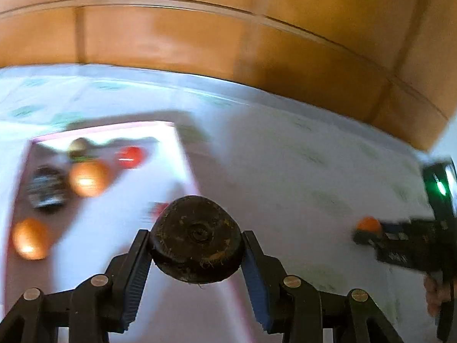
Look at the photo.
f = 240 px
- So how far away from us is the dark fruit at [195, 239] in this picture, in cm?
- Approximately 10.7cm
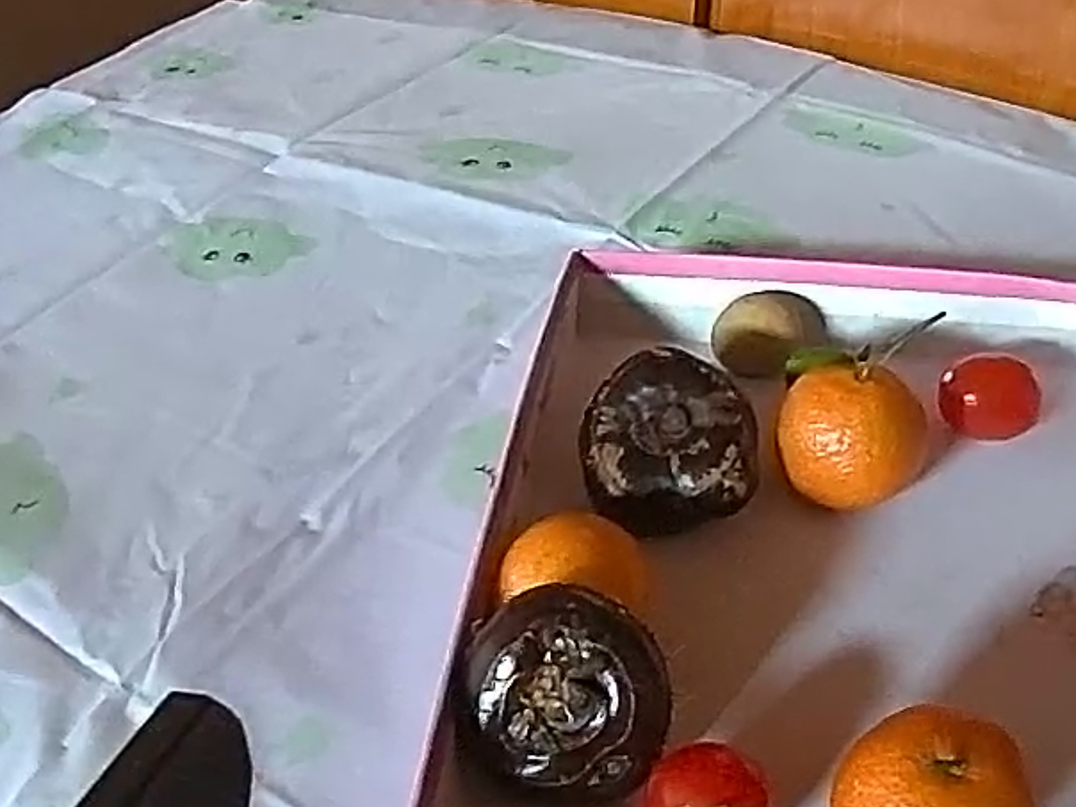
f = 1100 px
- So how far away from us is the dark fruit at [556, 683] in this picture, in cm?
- Approximately 20.8cm
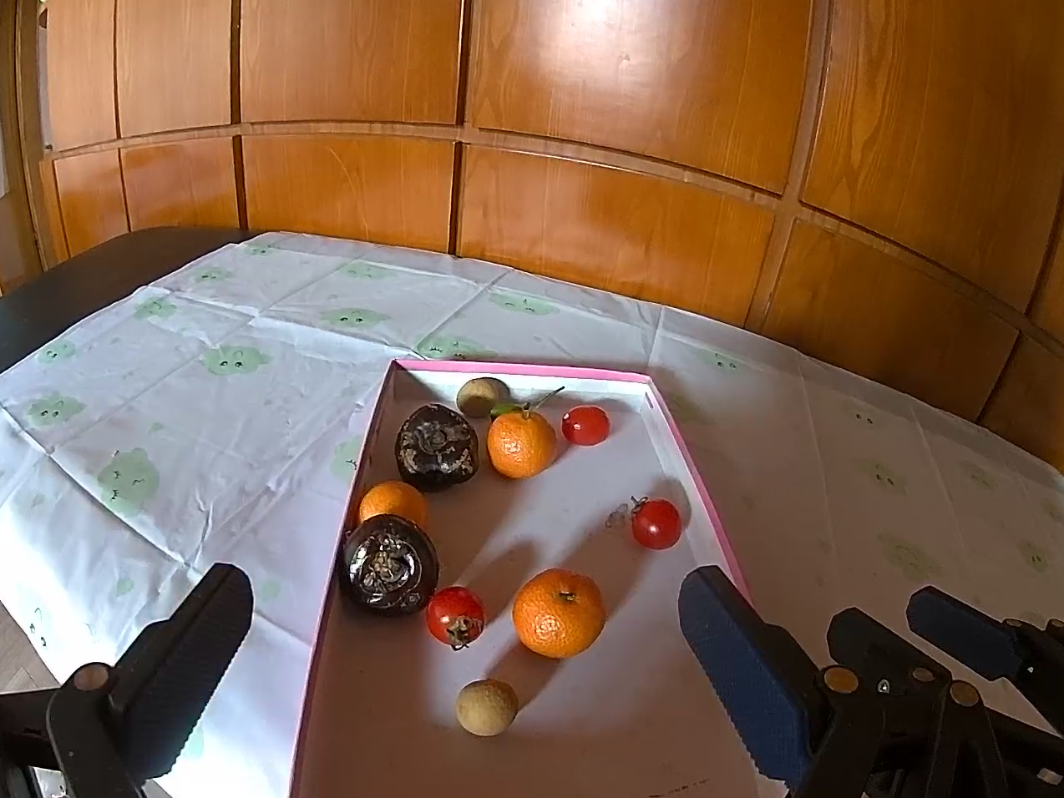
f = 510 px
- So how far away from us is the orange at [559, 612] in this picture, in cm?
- Approximately 19.7cm
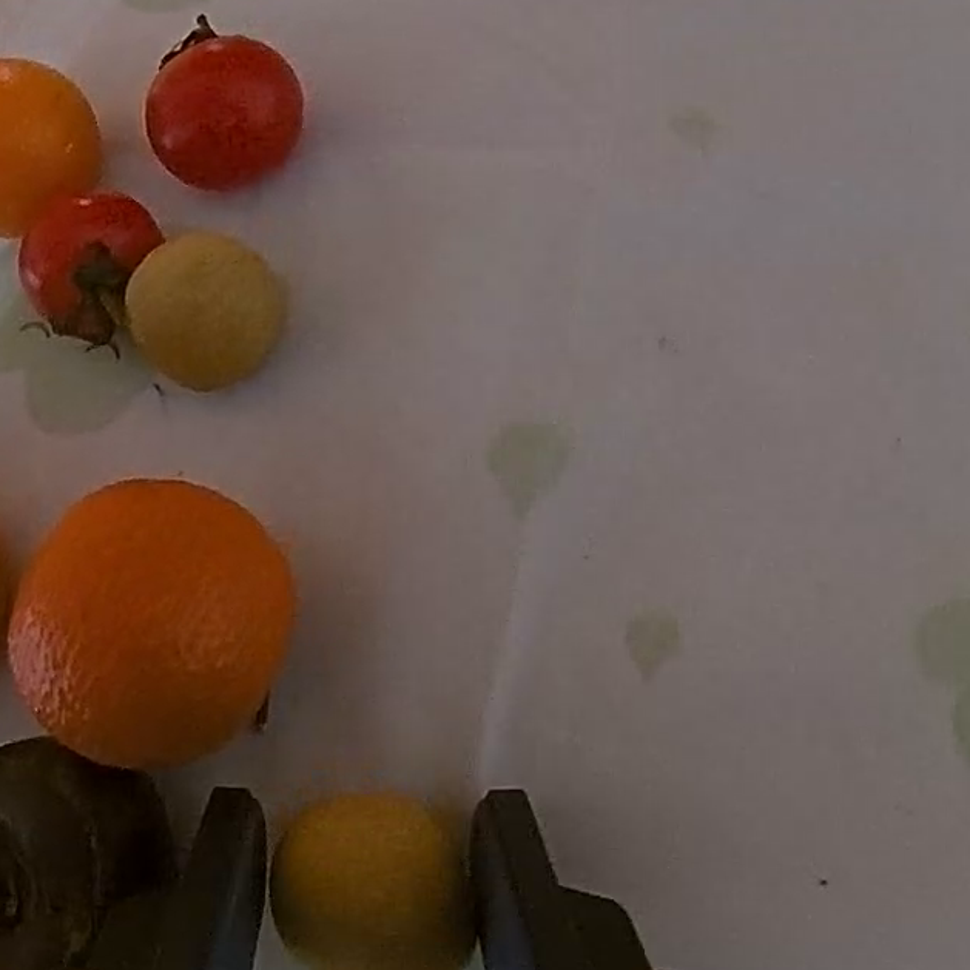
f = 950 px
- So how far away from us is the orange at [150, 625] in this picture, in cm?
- Approximately 11.4cm
